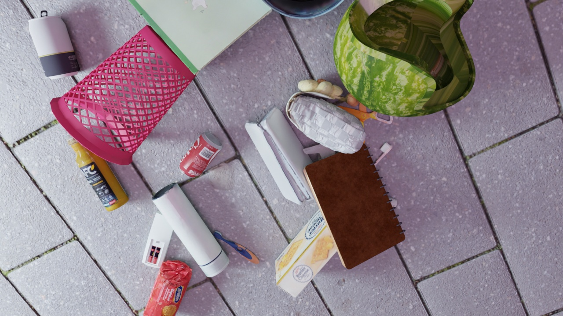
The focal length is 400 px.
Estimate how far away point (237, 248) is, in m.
0.960
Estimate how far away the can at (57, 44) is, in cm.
79.7
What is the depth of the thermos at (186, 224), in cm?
92.4
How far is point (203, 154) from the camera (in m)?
0.847
